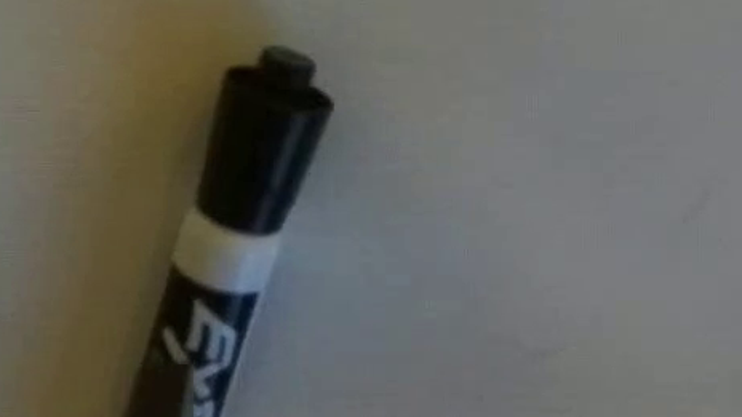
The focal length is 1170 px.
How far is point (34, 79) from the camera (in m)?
0.201
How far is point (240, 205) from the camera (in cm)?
19.3
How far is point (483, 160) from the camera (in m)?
0.204
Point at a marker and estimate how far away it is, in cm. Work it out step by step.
Location: (272, 111)
Edges: (170, 268), (258, 298)
Apparent size = √((258 - 170)² + (298 - 268)²) = 93 px
Actual size ≈ 1.6 cm
Distance from the camera = focal length · actual size / apparent size = 1170 · 1.6 / 93 = 20.1 cm
